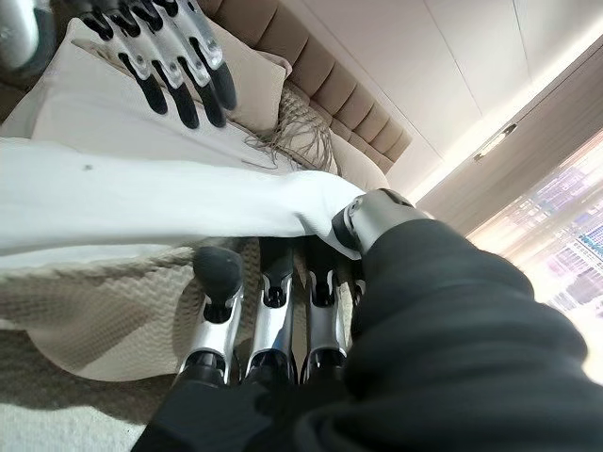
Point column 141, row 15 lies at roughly 0.16 metres from the camera.
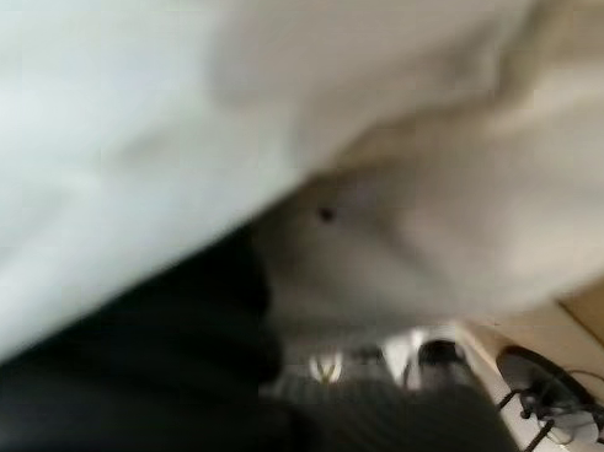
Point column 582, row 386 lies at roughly 0.67 metres from the camera.
